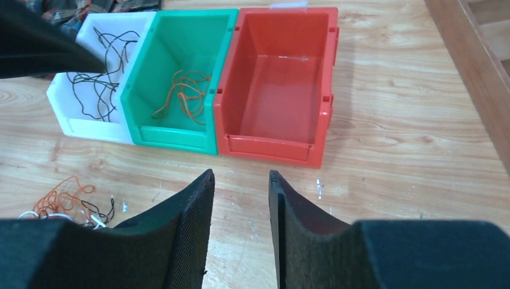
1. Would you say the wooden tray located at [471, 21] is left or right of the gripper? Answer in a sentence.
For alignment with the wooden tray, the direction of travel is right.
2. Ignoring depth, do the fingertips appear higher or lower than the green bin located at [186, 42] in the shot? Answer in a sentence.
In the shot, the fingertips appear lower than the green bin located at [186, 42].
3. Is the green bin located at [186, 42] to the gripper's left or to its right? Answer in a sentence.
Aligning the TCP with the green bin requires a shift to the left.
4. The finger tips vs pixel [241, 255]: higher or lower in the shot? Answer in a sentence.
In the shot, the finger tips appear higher than pixel [241, 255].
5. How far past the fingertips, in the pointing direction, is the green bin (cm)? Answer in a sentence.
The forward offset of the green bin from the gripper's fingertips along the gripper's pointing direction is 28.3 centimetres.
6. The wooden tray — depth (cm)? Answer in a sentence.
Along the camera's viewing axis, the wooden tray is 28.7 centimetres out.
